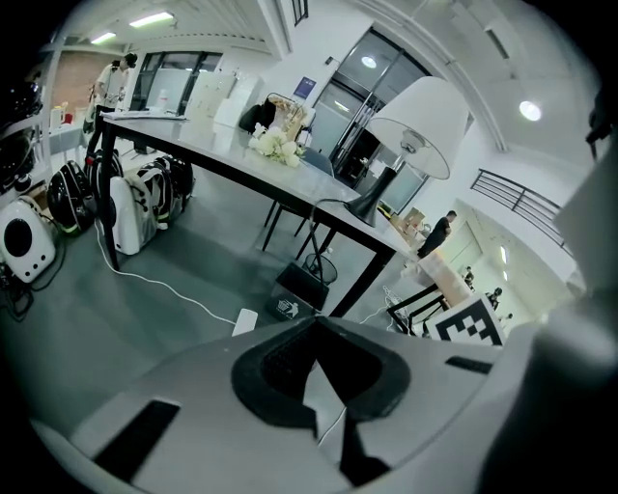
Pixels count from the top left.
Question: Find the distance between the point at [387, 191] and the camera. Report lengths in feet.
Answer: approx. 11.6 ft

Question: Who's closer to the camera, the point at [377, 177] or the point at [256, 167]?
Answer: the point at [256, 167]

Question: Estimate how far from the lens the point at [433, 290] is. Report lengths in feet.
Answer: approx. 3.4 ft

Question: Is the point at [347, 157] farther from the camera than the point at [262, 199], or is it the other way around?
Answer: the point at [347, 157]

